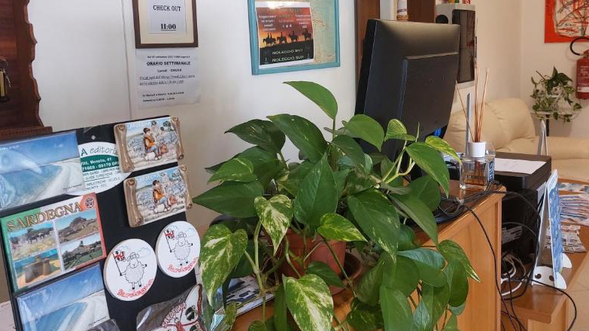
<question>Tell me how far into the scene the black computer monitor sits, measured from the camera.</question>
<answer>1.59 m</answer>
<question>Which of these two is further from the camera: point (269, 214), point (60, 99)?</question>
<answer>point (60, 99)</answer>
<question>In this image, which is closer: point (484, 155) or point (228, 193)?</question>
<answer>point (228, 193)</answer>
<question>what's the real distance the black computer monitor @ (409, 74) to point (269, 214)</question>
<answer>0.68 m</answer>
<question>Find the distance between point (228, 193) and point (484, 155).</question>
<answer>1.00 m</answer>
